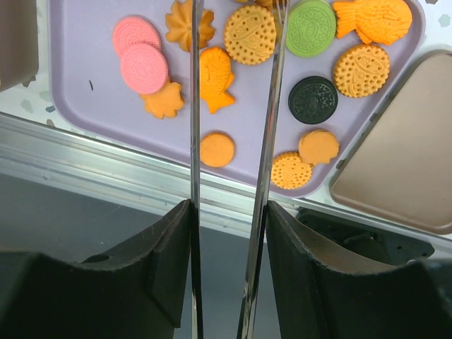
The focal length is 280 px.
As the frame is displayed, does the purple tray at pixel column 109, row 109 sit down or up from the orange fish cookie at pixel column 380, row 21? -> down
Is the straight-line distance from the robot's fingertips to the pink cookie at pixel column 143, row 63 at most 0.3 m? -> yes
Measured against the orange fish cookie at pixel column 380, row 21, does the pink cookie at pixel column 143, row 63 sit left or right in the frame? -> left
